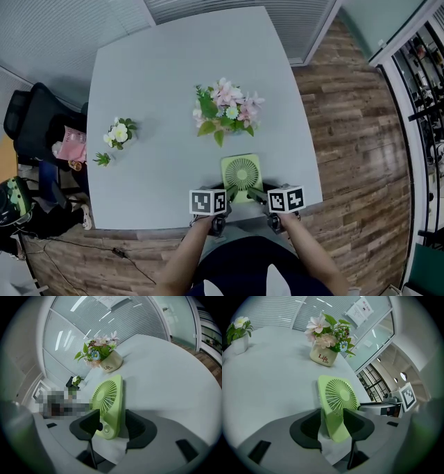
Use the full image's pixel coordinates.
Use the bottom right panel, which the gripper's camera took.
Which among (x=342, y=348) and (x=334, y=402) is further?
(x=342, y=348)

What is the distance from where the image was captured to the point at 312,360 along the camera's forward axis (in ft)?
0.690

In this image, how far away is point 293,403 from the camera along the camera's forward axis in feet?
0.313

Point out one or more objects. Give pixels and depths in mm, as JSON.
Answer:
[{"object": "flower pot", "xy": [323, 357], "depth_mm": 199}]

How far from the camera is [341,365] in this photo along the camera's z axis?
339mm

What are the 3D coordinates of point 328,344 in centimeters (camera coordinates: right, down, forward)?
(-1.3, -12.8, 14.5)

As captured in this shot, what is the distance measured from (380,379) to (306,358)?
207.5 centimetres

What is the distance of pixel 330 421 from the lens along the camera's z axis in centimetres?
8.9

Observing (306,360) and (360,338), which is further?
(360,338)

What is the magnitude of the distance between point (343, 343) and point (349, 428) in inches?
8.32

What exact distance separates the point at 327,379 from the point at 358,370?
6.454 feet

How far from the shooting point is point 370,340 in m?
1.211

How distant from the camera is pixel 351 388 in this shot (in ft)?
0.492

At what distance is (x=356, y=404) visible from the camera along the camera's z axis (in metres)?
0.135

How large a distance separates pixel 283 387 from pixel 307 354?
0.195 metres

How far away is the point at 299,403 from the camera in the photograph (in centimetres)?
10.2

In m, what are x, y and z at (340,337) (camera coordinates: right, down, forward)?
(0.030, -0.165, 0.149)

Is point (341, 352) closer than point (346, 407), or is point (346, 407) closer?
point (346, 407)
